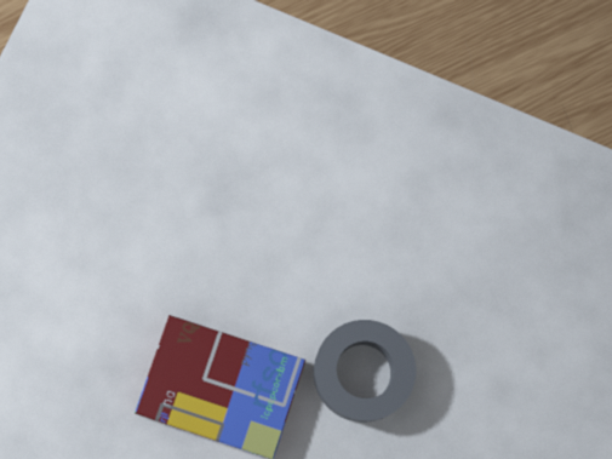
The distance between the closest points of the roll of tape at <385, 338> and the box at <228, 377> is 0.2 in.
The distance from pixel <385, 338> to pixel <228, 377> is 3.6 in.
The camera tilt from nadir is 13 degrees.
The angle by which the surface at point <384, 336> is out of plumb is 90 degrees.
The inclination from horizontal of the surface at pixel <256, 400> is 0 degrees.
